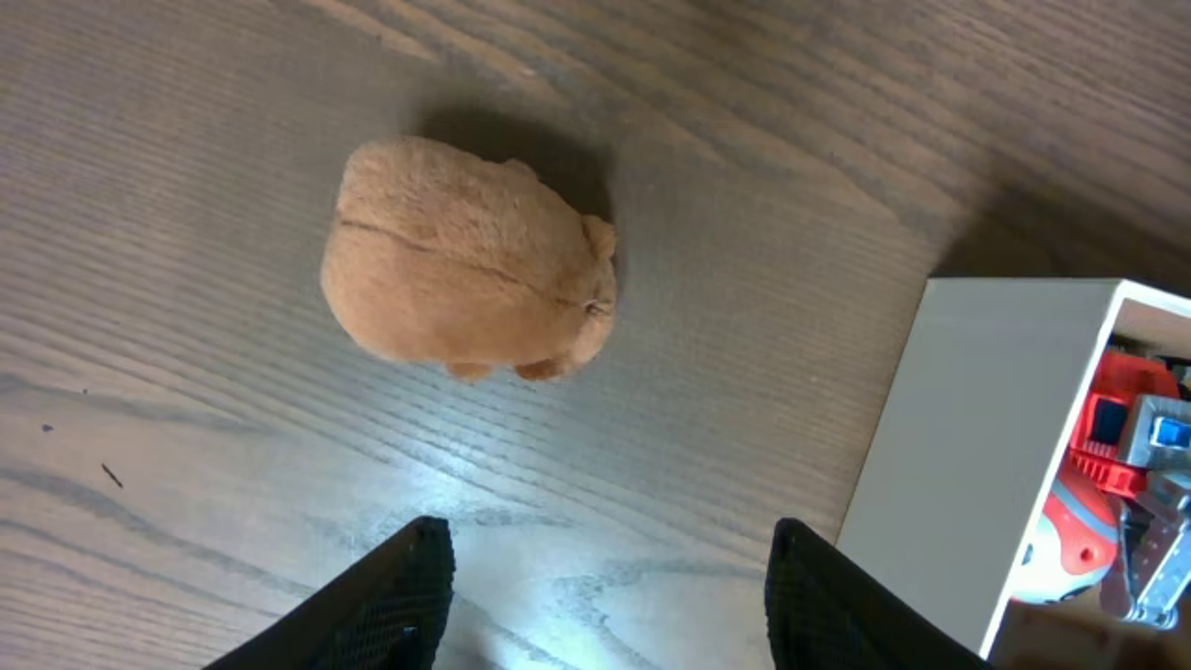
[request] Along the viewing direction, how far away is the brown plush toy?
Options: 9.9cm | 18.7cm | 5.3cm | 2.8cm
[reply] 18.7cm
[request] Verify: width of the brown plush toy > 20cm?
Options: No | Yes
[reply] No
